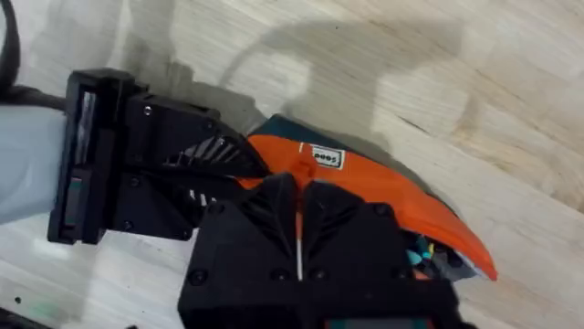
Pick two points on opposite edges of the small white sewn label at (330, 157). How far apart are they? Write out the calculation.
Real span: about 2.6 cm
Endpoints: (312, 154), (344, 160)
Span in pixels = sqrt((344 - 312)^2 + (160 - 154)^2) = 33 px
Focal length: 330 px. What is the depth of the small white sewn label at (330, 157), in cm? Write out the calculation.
Distance = focal length * real span / span in pixels = 330 * 2.6 / 33 = 26.0 cm
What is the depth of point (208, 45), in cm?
28.9
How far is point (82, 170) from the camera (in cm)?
18.2
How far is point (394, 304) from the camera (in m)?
0.11
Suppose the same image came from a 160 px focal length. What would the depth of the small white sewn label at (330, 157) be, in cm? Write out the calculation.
Distance = focal length * real span / span in pixels = 160 * 2.6 / 33 = 12.6 cm
